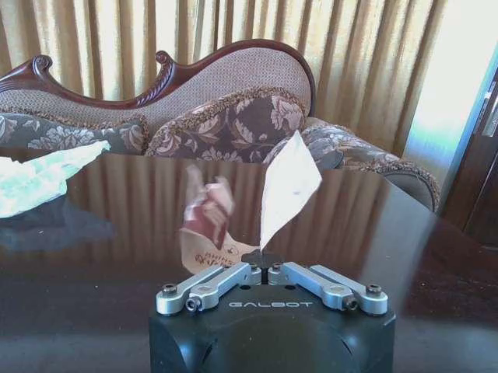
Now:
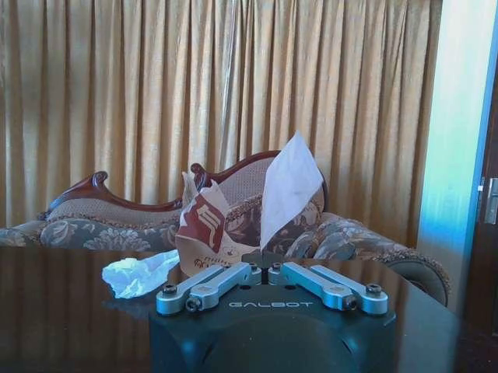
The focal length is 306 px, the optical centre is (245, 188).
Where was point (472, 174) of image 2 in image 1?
[481, 79]
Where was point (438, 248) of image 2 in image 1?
[424, 161]
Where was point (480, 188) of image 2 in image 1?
[487, 95]
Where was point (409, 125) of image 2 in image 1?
[418, 18]
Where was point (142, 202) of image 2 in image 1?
[104, 99]
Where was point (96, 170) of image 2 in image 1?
[43, 57]
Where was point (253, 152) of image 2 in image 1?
[233, 40]
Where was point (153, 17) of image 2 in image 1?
out of view
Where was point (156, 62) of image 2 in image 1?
out of view
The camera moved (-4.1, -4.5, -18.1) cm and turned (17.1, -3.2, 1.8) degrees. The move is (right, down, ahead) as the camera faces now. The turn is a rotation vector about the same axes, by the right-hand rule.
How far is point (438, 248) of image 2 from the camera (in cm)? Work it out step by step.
Match in image 1: (424, 161)
Lens distortion: small
Without the rotation = (424, 161) rotated by (-17.1, 3.2, -1.8) degrees = (451, 248)
Parallax in x = 451 − 438 = 13 px
Pixels from centre = 451 − 245 = 206 px
Depth = (focal length × move right − pixels from centre × move ahead) ÷ parallax = (306 × (-4.1) − 206 × (-18.1)) ÷ 13 = (-1254.6 − (-3728.6)) ÷ 13 = 2474 ÷ 13 = 190.3 cm
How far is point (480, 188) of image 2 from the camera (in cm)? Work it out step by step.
Match in image 1: (487, 95)
Lens distortion: small
Without the rotation = (487, 95) rotated by (-17.1, 3.2, -1.8) degrees = (502, 179)
Parallax in x = 502 − 480 = 22 px
Pixels from centre = 502 − 245 = 257 px
Depth = (focal length × move right − pixels from centre × move ahead) ÷ parallax = (306 × (-4.1) − 257 × (-18.1)) ÷ 22 = (-1254.6 − (-4651.7)) ÷ 22 = 3397.1 ÷ 22 = 154.4 cm
